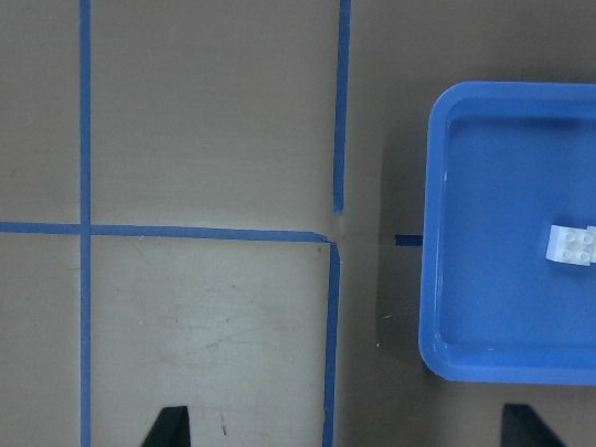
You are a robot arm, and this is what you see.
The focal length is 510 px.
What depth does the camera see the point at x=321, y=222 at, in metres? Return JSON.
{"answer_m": 0.488}

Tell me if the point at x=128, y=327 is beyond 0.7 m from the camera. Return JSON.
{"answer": false}

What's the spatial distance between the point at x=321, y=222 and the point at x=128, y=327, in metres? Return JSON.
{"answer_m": 0.215}

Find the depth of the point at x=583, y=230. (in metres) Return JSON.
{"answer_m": 0.456}

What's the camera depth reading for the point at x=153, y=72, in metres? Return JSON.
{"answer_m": 0.484}

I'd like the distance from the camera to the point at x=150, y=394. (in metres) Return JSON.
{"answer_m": 0.509}

